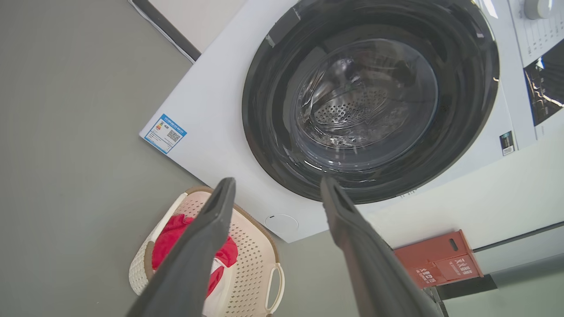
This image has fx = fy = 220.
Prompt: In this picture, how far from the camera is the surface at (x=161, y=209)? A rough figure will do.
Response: The camera is 22 inches from the surface at (x=161, y=209).

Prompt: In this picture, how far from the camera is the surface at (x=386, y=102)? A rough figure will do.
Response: The camera is 19 inches from the surface at (x=386, y=102).

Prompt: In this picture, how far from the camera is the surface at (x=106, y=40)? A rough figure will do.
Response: The camera is 28 inches from the surface at (x=106, y=40).

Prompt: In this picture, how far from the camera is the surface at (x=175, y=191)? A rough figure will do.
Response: The camera is 25 inches from the surface at (x=175, y=191).

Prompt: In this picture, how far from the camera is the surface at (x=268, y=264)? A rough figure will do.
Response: The camera is 23 inches from the surface at (x=268, y=264).

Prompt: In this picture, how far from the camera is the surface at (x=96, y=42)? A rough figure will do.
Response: The camera is 27 inches from the surface at (x=96, y=42).

